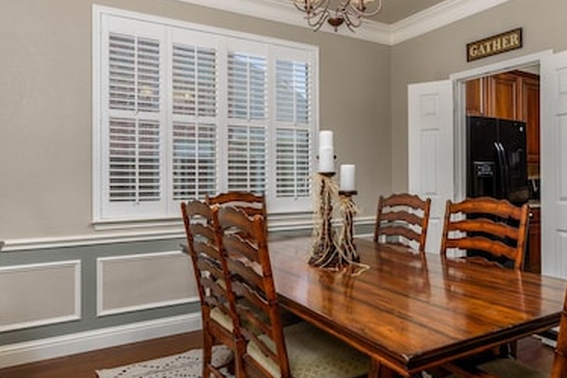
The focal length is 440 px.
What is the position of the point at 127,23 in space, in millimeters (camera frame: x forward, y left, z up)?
(3258, 1119, 1212)

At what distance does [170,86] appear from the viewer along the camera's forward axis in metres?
3.41

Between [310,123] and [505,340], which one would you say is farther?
[310,123]

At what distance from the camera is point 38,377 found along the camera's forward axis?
2.87 metres

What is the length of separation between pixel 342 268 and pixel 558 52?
2237 mm

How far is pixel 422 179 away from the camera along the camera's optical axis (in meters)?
3.89

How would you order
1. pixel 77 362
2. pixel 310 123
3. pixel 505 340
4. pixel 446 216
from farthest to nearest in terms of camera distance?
pixel 310 123 > pixel 77 362 > pixel 446 216 > pixel 505 340

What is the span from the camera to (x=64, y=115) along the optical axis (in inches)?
123

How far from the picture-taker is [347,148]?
164 inches

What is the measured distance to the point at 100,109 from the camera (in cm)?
321

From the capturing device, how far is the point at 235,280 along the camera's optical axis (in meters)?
1.83

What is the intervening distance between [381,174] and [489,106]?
4.59 ft

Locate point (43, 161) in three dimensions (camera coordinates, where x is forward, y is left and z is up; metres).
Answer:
(3.08, 1.56, 0.20)

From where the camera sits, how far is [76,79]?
3137 millimetres

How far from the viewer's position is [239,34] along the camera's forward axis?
3.64m

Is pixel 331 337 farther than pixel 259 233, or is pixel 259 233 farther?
pixel 331 337

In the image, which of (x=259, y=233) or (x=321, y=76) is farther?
(x=321, y=76)

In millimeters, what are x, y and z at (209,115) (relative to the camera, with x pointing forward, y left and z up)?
(3560, 575, 593)

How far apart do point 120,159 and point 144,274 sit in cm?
85

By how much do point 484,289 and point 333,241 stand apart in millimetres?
695

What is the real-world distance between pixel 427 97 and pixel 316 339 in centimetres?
264

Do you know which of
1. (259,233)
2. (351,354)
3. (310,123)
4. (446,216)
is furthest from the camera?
(310,123)

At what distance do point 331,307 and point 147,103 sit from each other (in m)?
2.43
